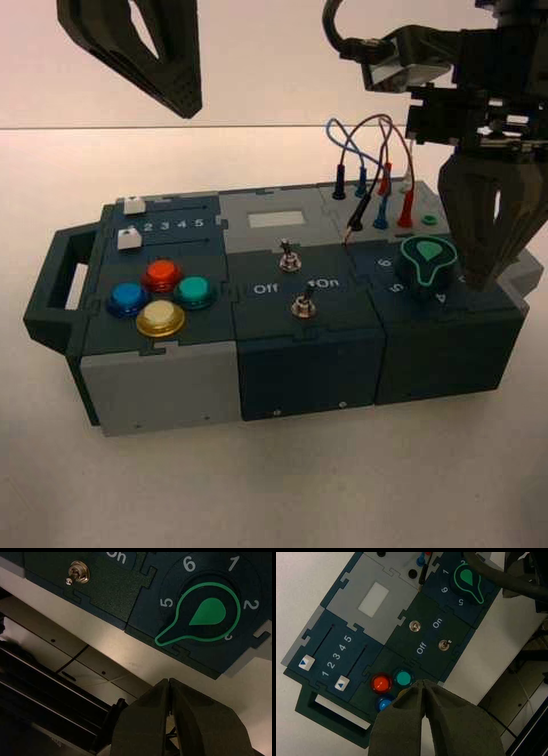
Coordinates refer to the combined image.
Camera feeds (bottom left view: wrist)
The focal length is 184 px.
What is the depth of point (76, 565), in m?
0.14
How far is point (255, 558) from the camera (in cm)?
11.5
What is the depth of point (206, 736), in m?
0.07
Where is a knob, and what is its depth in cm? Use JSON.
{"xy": [202, 615], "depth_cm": 12.2}
